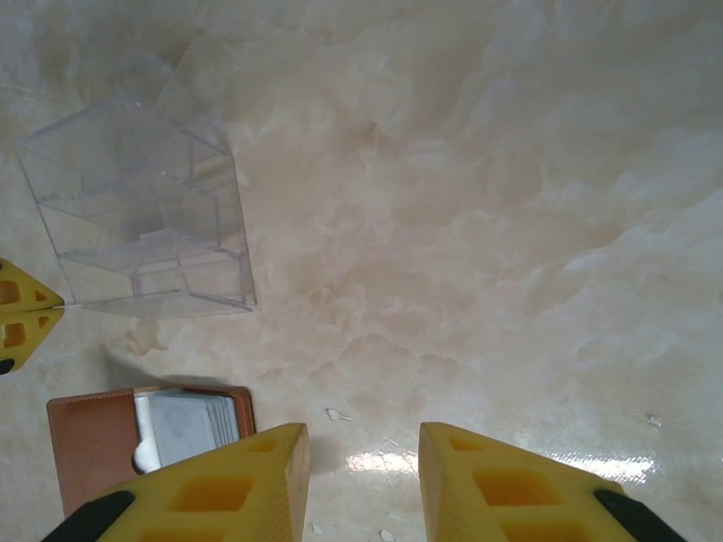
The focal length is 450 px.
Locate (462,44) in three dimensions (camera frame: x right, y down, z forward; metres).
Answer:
(0.045, -0.103, 0.195)

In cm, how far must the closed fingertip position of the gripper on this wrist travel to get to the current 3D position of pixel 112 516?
4.9

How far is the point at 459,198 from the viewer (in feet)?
0.671

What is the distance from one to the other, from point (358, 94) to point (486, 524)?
20.6 centimetres

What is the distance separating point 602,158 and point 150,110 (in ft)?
0.874

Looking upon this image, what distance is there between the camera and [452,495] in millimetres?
63

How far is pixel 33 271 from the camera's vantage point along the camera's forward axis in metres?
0.375

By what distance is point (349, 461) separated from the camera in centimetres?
25.1

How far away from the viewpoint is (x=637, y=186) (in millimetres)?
172

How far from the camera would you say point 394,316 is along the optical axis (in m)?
0.227

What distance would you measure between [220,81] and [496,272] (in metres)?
0.191

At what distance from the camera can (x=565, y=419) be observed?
7.68 inches

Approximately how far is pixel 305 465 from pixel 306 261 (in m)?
0.165

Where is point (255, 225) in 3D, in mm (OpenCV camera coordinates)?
(-62, -30, 260)

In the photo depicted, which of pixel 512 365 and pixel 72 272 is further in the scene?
pixel 72 272

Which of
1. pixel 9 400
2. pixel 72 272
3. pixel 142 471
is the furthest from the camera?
pixel 9 400

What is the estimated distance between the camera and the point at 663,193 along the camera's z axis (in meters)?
0.169

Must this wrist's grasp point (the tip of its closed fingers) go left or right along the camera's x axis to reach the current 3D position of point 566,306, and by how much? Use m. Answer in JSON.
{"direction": "right", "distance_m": 0.087}

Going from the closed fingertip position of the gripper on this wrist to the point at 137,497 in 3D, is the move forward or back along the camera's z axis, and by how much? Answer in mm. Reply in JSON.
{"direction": "back", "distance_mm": 31}

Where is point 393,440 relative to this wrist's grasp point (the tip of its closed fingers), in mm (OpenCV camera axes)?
(16, 53, 143)

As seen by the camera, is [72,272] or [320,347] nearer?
[320,347]

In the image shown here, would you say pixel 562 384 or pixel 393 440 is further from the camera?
pixel 393 440

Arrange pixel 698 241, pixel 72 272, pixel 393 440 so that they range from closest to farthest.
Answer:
pixel 698 241, pixel 393 440, pixel 72 272

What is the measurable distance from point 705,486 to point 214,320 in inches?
10.30

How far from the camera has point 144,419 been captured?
310mm

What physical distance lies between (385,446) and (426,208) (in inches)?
5.05

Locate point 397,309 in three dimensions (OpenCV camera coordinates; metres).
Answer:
(0.018, 0.017, 0.226)
